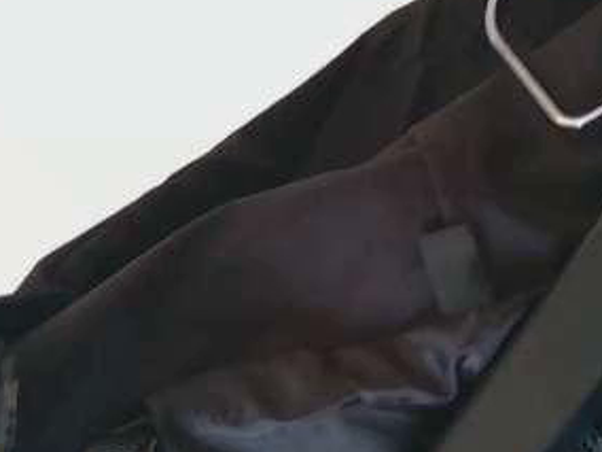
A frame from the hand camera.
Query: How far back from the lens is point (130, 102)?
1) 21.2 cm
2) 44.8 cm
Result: 2
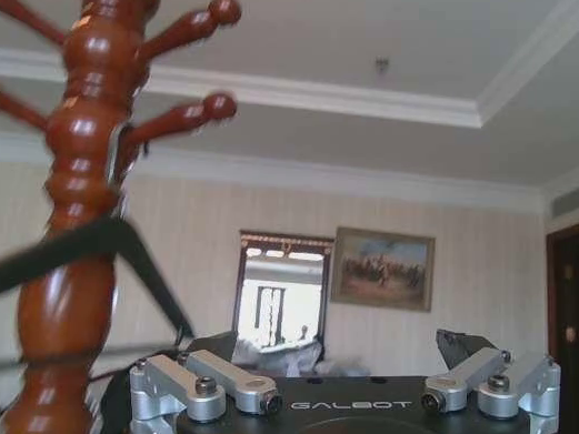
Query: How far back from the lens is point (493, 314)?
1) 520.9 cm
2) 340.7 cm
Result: 2
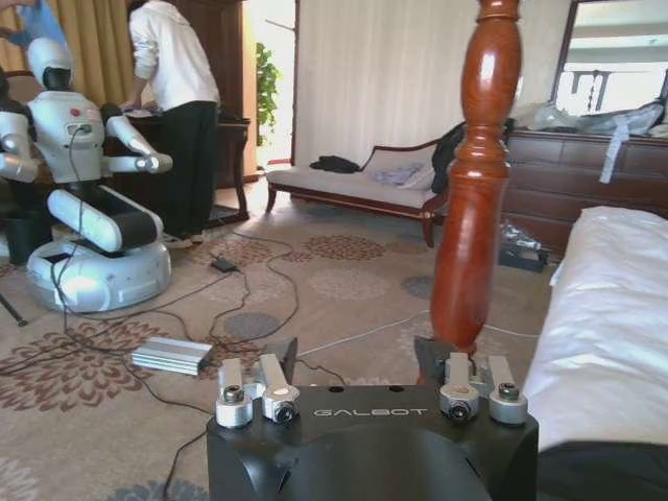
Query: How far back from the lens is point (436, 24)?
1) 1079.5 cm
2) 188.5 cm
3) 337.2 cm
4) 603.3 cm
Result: 3
